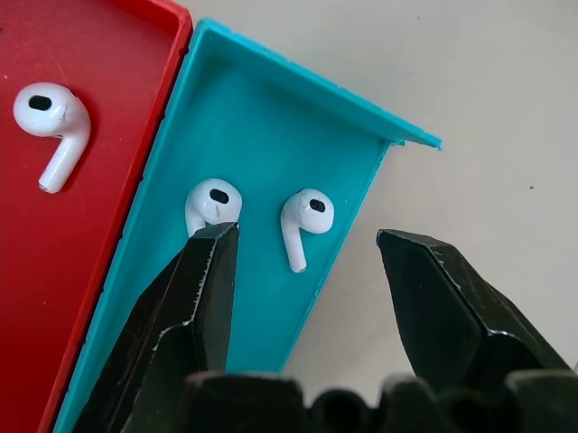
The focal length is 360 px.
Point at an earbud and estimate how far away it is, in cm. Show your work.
Pixel: (49, 110)
Edges: (39, 83), (71, 171)
Size in the image = sqrt((71 - 39)**2 + (171 - 83)**2) = 94 px
True size ~ 2.6 cm
Depth = focal length * true size / size in the image = 360 * 2.6 / 94 = 10.0 cm
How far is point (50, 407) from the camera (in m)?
0.112
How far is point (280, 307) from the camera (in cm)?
14.0
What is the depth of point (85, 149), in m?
0.111
